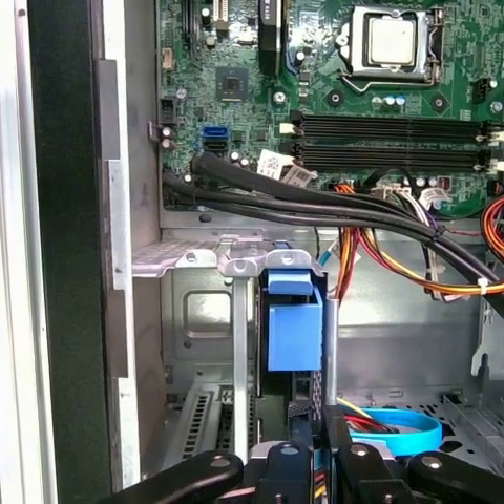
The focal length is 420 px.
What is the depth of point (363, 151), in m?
0.295
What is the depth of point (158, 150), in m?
0.288
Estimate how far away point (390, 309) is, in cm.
33.3
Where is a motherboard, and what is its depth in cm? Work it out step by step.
Position in the image: (345, 89)
Endpoints: (159, 105), (503, 108)
Span in the image = √((503 - 159)² + (108 - 105)²) = 344 px
Actual span ≈ 24.5 cm
Depth = focal length · actual span / span in the image = 420 · 24.5 / 344 = 29.9 cm
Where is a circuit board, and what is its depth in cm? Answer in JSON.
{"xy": [203, 55], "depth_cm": 28.1}
